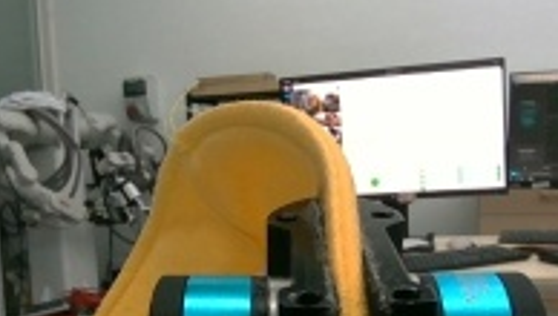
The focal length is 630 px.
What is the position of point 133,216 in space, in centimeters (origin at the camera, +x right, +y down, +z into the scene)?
(-76.0, 31.2, 323.7)

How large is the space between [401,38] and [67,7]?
6.823ft

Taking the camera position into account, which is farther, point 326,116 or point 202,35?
point 202,35

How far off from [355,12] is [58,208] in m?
1.809

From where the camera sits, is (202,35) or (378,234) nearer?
(378,234)

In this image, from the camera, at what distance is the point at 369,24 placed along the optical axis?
3364 mm

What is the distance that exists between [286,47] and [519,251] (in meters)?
2.155

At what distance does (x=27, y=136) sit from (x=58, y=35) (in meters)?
1.203

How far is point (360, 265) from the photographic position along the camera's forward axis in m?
0.096

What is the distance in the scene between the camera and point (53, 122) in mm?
3143

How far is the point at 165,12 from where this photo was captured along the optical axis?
3.768 metres

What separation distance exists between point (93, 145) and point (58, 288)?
31.74 inches

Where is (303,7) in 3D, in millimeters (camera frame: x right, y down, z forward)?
(129, -803, 3487)

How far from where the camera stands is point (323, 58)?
3.450 metres

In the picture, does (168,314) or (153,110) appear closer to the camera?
(168,314)

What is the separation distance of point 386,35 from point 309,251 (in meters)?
3.341

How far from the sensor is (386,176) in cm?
182.2

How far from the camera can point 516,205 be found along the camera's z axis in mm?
2542

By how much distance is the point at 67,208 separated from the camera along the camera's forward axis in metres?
2.973

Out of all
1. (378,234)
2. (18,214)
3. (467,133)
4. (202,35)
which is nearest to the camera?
(378,234)

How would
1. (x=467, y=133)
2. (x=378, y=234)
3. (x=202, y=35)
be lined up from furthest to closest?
(x=202, y=35), (x=467, y=133), (x=378, y=234)

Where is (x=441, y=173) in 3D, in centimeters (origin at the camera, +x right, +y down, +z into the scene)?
(46.0, 4.9, 179.2)

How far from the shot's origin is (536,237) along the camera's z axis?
5.902ft
